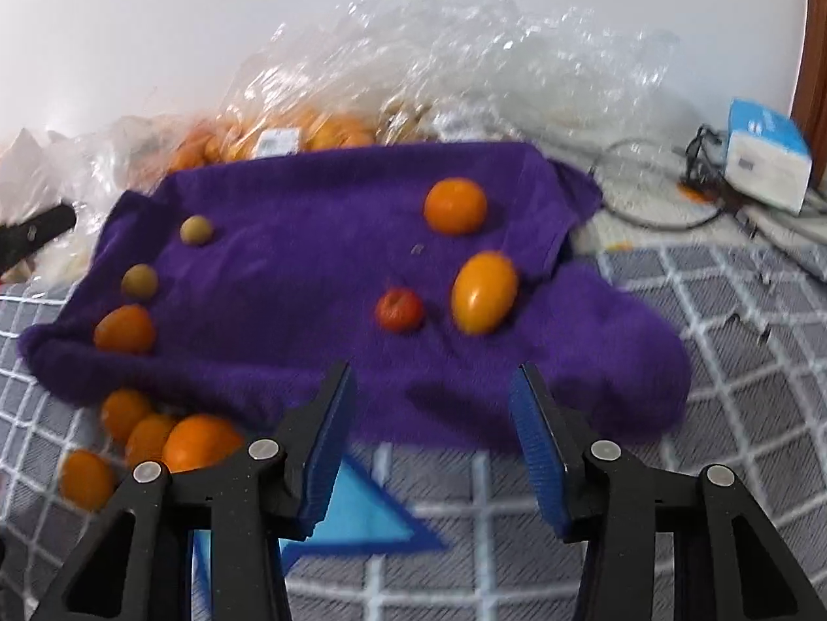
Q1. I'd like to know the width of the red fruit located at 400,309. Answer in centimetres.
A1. The red fruit located at 400,309 is approximately 2.4 centimetres in width.

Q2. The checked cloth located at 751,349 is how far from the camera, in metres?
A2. The distance between the lens and the checked cloth located at 751,349 is 0.166 metres.

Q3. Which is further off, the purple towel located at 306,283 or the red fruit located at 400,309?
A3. Between the purple towel located at 306,283 and the red fruit located at 400,309, the object deeper in the scene is the purple towel.

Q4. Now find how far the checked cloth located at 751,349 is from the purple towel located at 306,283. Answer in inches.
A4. The estimated distance from the checked cloth located at 751,349 to the purple towel located at 306,283 is 10.4 inches.

